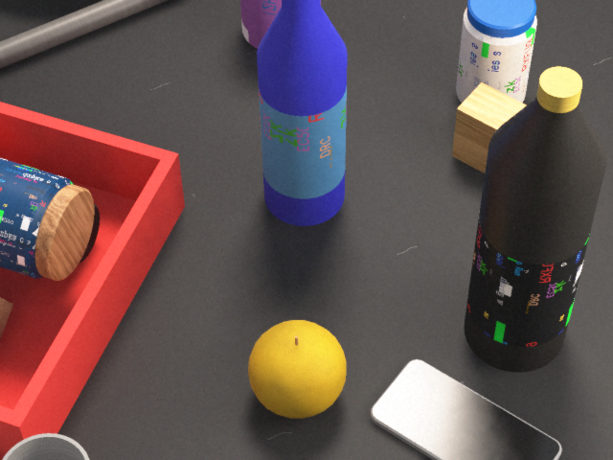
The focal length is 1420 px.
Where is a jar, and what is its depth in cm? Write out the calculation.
Pixel: (496, 47)
Opposite edges: (460, 47), (530, 55)
Span in the image = √((530 - 460)² + (55 - 47)²) = 70 px
Real span ≈ 6.7 cm
Depth = focal length × real span / span in the image = 1420 × 6.7 / 70 = 135.9 cm
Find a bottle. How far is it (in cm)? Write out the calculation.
Pixel: (533, 227)
Opposite edges: (480, 206), (589, 231)
Span in the image = √((589 - 480)² + (231 - 206)²) = 112 px
Real span ≈ 8.5 cm
Depth = focal length × real span / span in the image = 1420 × 8.5 / 112 = 107.8 cm
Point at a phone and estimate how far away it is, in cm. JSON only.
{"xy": [455, 420], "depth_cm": 117.7}
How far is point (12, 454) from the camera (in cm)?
106.0
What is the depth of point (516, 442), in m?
1.164
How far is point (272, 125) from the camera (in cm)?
122.1
